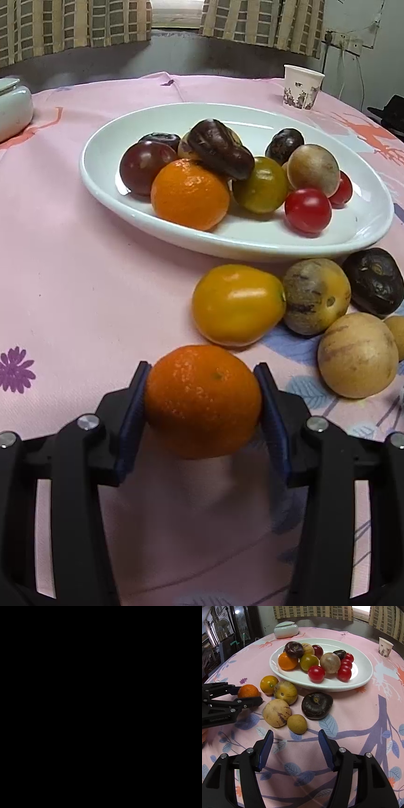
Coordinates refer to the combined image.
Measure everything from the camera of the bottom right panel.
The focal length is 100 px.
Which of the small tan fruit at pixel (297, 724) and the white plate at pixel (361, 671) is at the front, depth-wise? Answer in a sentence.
The small tan fruit is the nearer one.
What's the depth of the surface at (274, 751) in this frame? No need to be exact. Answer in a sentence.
The surface at (274, 751) sits about 12 cm away.
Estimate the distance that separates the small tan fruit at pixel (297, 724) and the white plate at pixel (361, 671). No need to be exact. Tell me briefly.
Estimated: 20 cm.
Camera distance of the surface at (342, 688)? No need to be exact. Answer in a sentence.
It's 13 cm away.
